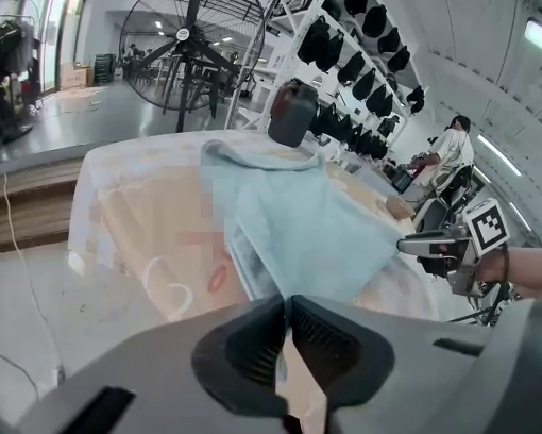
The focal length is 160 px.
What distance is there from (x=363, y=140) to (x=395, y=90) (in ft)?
2.879

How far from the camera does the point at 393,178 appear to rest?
1.444 meters

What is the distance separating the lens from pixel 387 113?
1155 millimetres

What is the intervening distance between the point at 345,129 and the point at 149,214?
1.412 metres

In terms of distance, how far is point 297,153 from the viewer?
53.2 cm

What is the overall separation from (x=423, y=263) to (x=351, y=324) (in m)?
0.269

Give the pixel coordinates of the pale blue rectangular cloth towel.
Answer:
(305, 227)

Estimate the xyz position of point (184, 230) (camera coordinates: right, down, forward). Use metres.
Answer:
(-0.100, 0.015, 0.175)

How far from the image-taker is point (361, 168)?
61.87 inches

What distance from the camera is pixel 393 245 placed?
245 millimetres

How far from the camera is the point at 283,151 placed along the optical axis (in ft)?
1.618

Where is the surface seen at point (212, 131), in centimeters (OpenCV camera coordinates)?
(-17.3, -24.6, 42.2)

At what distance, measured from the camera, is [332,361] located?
64 millimetres

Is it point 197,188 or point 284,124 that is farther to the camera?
point 284,124

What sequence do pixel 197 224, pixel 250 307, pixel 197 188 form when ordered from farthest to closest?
pixel 197 188, pixel 197 224, pixel 250 307

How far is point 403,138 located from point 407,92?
3.440m

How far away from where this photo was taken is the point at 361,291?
193 mm

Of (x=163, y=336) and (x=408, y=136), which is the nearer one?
(x=163, y=336)
